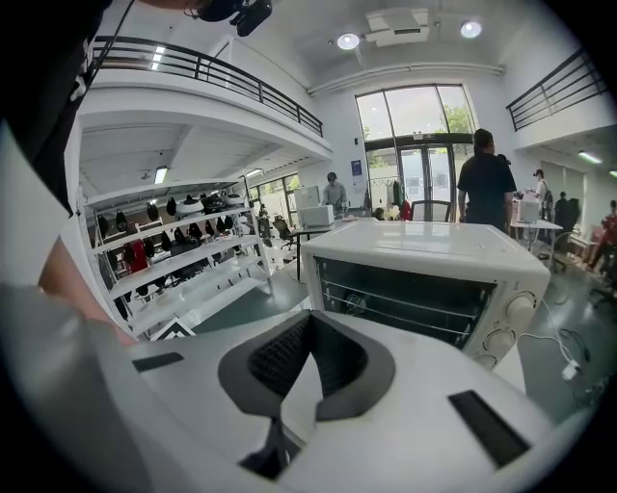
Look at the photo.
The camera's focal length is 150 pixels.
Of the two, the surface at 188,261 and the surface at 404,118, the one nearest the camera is the surface at 188,261.
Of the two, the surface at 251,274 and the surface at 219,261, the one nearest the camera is the surface at 219,261.
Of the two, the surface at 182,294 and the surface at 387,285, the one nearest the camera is the surface at 387,285.
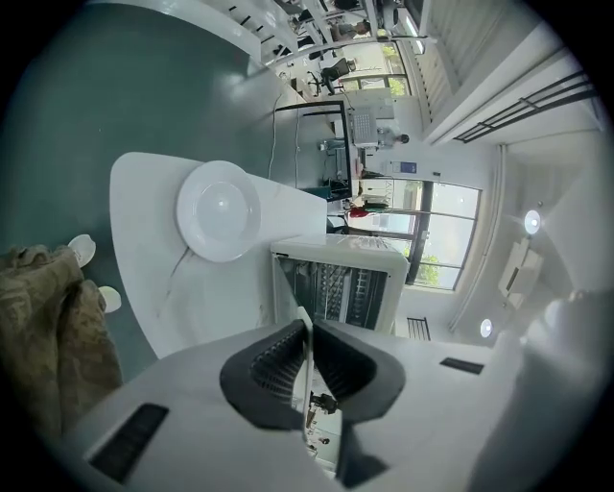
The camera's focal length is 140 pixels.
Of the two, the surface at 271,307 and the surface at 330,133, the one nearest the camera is the surface at 271,307.
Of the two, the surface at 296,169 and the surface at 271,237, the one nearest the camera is the surface at 271,237.
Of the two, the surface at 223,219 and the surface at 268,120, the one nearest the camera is the surface at 223,219.
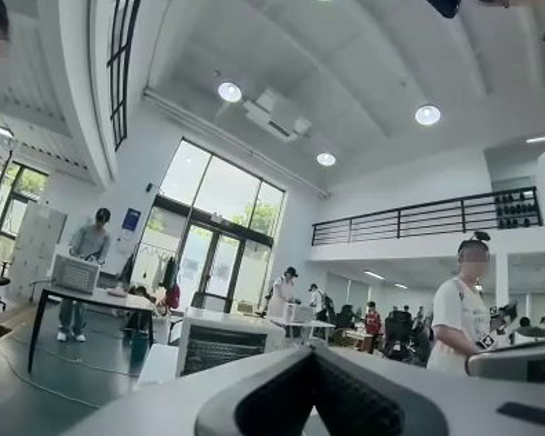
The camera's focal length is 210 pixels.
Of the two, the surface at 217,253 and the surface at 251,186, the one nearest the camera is the surface at 217,253.
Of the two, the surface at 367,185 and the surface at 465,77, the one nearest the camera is the surface at 465,77.
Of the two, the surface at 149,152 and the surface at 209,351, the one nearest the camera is the surface at 209,351.
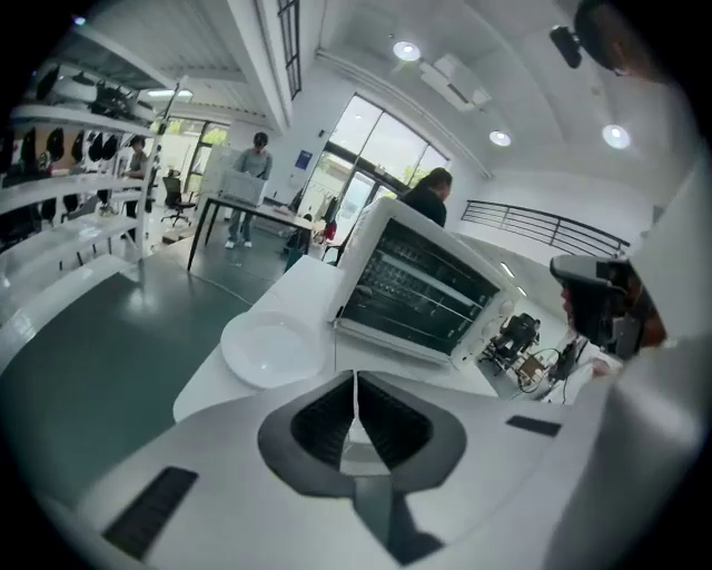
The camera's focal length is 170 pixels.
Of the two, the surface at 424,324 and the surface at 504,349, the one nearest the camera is the surface at 424,324.
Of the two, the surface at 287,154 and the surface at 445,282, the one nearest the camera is the surface at 445,282.
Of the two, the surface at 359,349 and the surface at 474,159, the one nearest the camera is the surface at 359,349.
